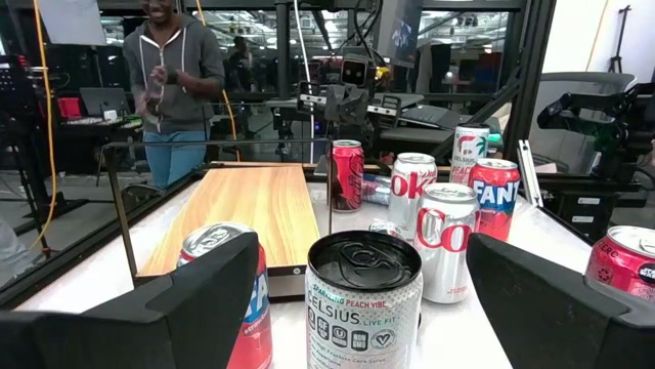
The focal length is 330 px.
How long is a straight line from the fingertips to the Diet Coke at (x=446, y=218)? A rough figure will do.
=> roughly 24cm
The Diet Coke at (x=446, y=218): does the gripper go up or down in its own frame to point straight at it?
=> down
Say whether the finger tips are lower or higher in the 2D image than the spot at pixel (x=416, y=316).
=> higher
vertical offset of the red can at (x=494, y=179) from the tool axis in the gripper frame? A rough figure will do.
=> down: 8cm
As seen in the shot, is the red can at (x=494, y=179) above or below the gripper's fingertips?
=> above
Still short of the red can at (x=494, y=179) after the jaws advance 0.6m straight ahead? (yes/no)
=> no
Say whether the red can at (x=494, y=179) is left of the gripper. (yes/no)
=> no
